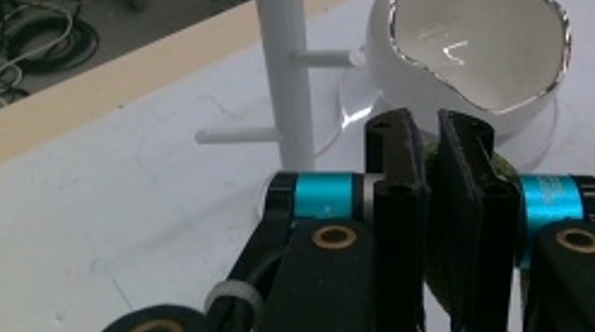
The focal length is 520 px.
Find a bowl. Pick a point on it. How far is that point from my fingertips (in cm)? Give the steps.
Where the fingertips would meet: at (418, 164), depth ~ 11.4 cm
Bowl: at (468, 27), depth ~ 38.8 cm
Ahead = object depth - fingertip depth = 38.8 - 11.4 = 27.4 cm
Right of the fingertips ~ 6.1 cm
Down from the fingertips ~ -8.3 cm
Total distance = sqrt(ahead**2 + right**2 + down**2) = sqrt(27.4**2 + 6.1**2 + (-8.3)**2) = 29.3 cm
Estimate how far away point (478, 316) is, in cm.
8.1
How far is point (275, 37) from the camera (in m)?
0.229
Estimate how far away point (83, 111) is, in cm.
41.2
